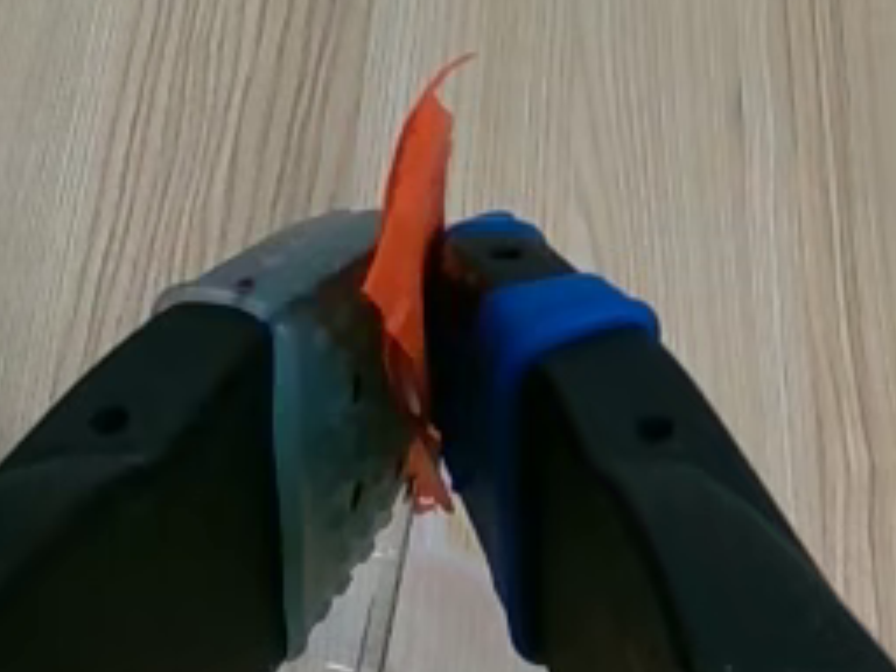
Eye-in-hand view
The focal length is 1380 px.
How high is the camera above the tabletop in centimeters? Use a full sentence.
The camera is 40.2 cm above the tabletop.
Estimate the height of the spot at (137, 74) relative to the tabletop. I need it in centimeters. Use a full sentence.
Measured up from the tabletop, the spot at (137, 74) is at 0.0 cm.
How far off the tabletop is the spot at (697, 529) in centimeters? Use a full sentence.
Relative to the tabletop, the height of the spot at (697, 529) is 32.9 cm.
